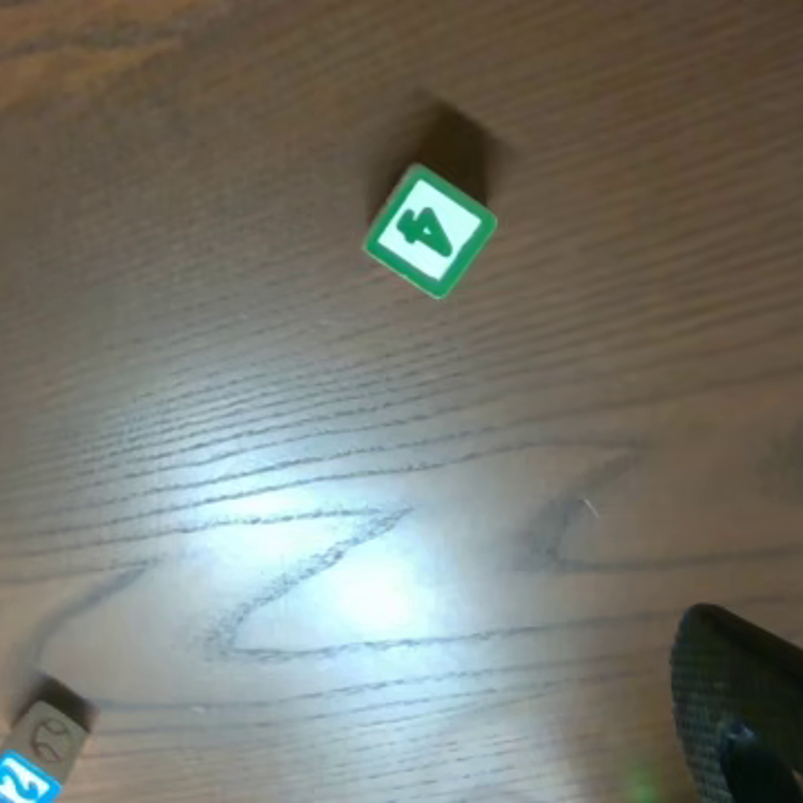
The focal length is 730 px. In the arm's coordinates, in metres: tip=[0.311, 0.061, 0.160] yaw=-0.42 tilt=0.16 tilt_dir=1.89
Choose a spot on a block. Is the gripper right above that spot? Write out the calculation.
Block: at (431, 230)
Spot straight below the gripper: (363, 348)
Error right in the image: about 0.021 m
Error up in the image: about 0.044 m
Image right, in the arm's axes = (cos(yaw), sin(yaw)) = (cos(-0.42), sin(-0.42)) = (0.913, -0.408)
Image up, in the arm's axes = (-sin(yaw), cos(yaw)) = (0.408, 0.913)
Move = error right * image right + error up * image up = 0.021 * (0.913, -0.408) + 0.044 * (0.408, 0.913) = (0.037, 0.032) m
Target = tip + move = (0.311, 0.061) + (0.037, 0.032) = (0.348, 0.093) m
Length of the move = sqrt(0.037^2 + 0.032^2) = 0.049 m
Lined up (within 0.02 m)? 0.049 >= 0.02, so no
